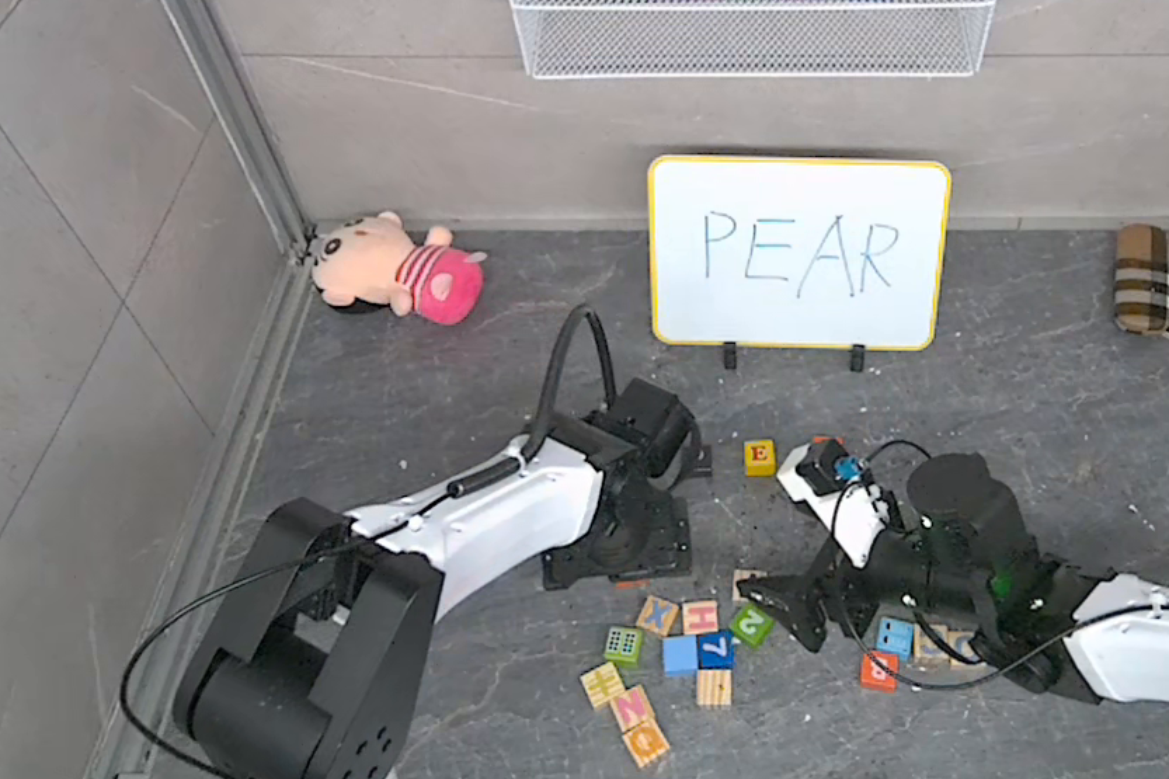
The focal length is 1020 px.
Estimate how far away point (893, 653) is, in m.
0.89
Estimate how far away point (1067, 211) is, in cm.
126.9
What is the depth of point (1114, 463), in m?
1.03
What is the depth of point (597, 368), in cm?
86.2
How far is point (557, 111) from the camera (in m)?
1.15
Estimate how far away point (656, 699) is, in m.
0.87
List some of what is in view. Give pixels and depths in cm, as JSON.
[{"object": "white wire mesh basket", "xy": [584, 0], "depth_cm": 95.6}, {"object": "orange wooden block", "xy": [646, 743], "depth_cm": 84.2}, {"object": "yellow framed whiteboard", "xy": [809, 251], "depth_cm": 105.0}, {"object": "pink striped plush pig", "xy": [361, 263], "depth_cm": 110.7}, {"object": "plaid white plush toy", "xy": [1148, 299], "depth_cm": 111.9}]
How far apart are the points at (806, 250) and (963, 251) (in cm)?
26.3
